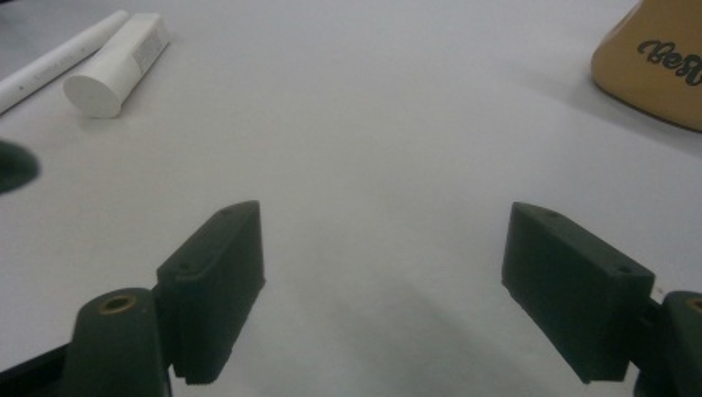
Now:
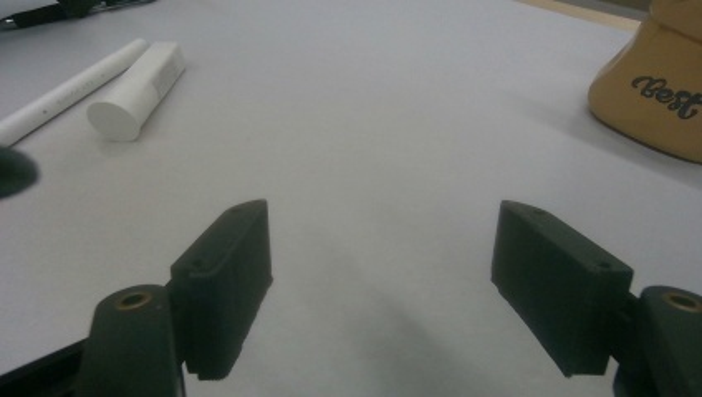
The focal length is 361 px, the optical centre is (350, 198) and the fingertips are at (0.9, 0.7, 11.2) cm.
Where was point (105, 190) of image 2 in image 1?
[86, 169]
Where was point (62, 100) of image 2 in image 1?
[39, 75]
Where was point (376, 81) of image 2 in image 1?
[370, 56]
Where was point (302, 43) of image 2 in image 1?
[292, 16]
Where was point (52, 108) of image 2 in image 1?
[28, 84]
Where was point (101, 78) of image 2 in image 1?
[81, 52]
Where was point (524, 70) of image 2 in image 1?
[524, 38]
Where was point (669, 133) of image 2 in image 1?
[676, 101]
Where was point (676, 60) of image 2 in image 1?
[686, 21]
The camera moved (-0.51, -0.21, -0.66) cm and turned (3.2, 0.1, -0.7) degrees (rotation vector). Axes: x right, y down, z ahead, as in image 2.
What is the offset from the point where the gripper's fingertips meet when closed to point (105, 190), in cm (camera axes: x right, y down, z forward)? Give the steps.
Same point in image 1: (86, 169)
Lens distortion: small
Without the rotation = (86, 169) rotated by (-3.2, -0.1, 0.7) degrees = (86, 186)
Parallax in x = 86 - 105 = -19 px
Pixels from centre = 86 - 350 = -264 px
Depth = (focal length * move right - pixels from centre * move ahead) / parallax = (361 * (-0.51) - (-264) * (-0.66)) / (-19) = (-184.11 - 174.24) / (-19) = -358.35 / (-19) = 18.9 cm
Right of the camera = (x - centre x) * depth / focal length = (105 - 350) * 18.9 / 361 = -12.8 cm
Down from the camera = (y - centre y) * depth / focal length = (190 - 198) * 18.9 / 361 = -0.4 cm
Offset = (right, down, depth) - fingertips = (-12.8, -0.4, 18.9) - (0.9, 0.7, 11.2) = (-13.7, -1.1, 7.7) cm
Between the fingers? no
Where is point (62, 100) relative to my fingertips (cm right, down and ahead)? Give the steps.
Same point in image 1: (39, 75)
Lens distortion: small
Without the rotation = (39, 75) rotated by (-3.2, -0.1, 0.7) degrees = (45, 93)
Parallax in x = 45 - 62 = -17 px
Pixels from centre = 45 - 350 = -305 px
Depth = (focal length * move right - pixels from centre * move ahead) / parallax = (361 * (-0.51) - (-305) * (-0.66)) / (-17) = (-184.11 - 201.3) / (-17) = -385.41 / (-17) = 22.7 cm
Right of the camera: about -18.4 cm
Down from the camera: about -6.3 cm
Offset = (right, down, depth) - fingertips = (-18.4, -6.3, 22.7) - (0.9, 0.7, 11.2) = (-19.3, -7.0, 11.5) cm
Between the fingers? no
